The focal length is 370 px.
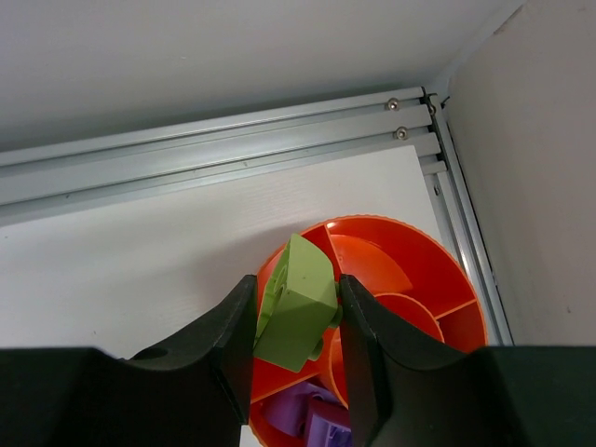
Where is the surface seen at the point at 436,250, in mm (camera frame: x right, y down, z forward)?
(79, 14, 221)

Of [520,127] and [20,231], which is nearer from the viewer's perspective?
[20,231]

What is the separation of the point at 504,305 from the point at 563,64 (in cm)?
21.7

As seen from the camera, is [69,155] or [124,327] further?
[69,155]

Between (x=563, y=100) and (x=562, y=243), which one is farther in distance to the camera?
(x=562, y=243)

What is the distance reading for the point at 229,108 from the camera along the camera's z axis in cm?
33.3

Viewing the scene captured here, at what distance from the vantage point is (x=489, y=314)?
34.7cm

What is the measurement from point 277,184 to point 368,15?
14.1 centimetres

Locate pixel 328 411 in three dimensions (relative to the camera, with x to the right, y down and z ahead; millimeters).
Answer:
(13, 98, 195)

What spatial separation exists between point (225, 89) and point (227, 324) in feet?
0.837

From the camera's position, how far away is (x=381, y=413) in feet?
0.214

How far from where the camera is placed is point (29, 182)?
0.279 meters

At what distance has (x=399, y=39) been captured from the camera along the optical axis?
0.302 m

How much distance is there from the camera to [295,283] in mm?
126

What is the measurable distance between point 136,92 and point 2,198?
0.423 feet

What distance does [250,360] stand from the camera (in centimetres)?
11.2

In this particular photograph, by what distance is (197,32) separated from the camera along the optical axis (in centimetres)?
22.8
